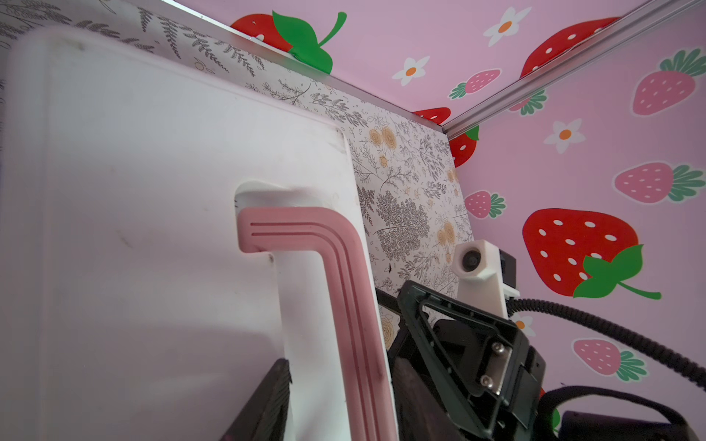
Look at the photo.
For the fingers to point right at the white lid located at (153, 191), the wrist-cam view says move up.
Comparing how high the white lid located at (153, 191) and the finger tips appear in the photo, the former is higher.
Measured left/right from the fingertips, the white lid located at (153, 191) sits 0.065m to the left.
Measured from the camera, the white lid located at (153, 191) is 0.086m away.
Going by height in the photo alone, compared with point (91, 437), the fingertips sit higher.
